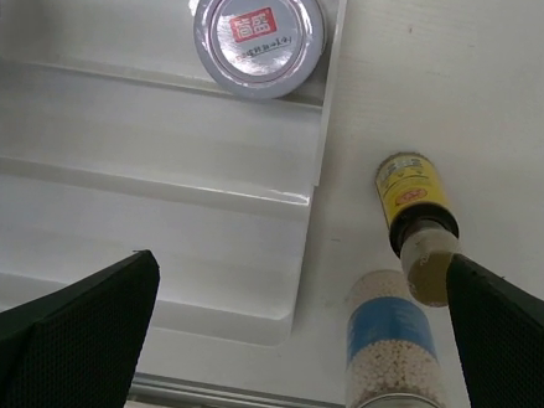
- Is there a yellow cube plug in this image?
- no
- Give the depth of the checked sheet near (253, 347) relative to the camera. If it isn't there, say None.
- None
